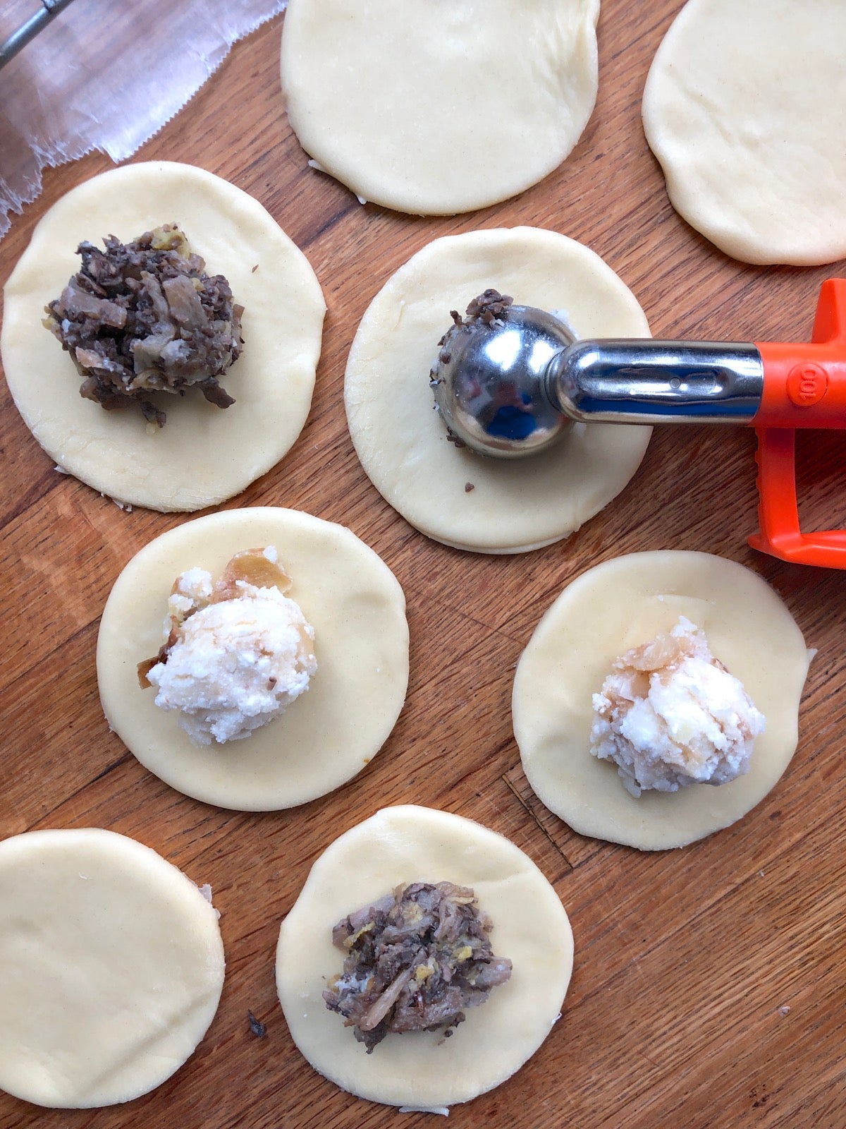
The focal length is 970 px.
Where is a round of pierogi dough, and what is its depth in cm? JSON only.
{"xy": [421, 432], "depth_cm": 22.4}
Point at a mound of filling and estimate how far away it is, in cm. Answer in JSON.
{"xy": [148, 323], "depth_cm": 20.6}
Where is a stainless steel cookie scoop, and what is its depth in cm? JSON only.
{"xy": [577, 378], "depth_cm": 20.0}
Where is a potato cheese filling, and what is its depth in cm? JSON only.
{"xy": [231, 649], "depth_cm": 20.2}
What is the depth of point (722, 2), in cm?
22.3
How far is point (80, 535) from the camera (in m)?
0.228
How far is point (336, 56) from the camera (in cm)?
22.1
